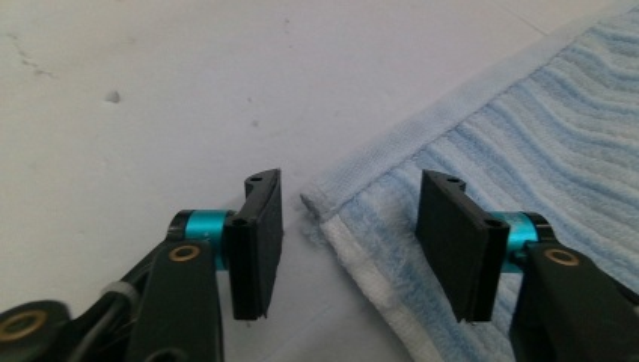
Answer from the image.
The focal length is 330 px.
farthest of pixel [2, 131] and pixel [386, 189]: pixel [2, 131]
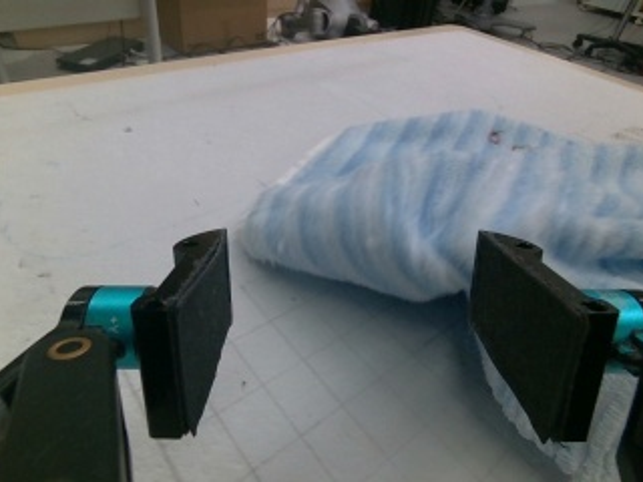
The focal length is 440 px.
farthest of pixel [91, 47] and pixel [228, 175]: pixel [91, 47]
